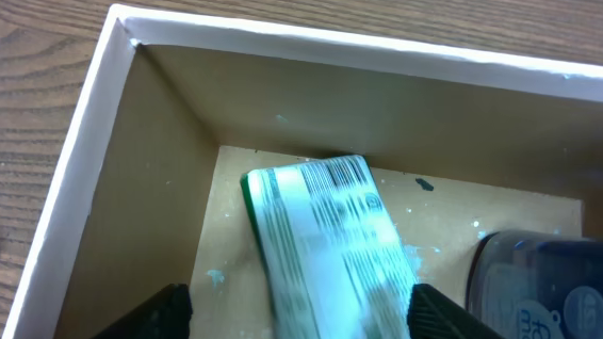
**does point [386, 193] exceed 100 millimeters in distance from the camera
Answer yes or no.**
yes

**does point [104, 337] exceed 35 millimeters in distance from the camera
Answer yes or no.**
yes

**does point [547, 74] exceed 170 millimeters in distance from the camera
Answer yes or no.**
no

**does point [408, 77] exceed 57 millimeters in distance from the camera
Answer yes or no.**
yes

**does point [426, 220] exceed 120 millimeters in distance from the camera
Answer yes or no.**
yes

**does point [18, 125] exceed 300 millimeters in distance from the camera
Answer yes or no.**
no

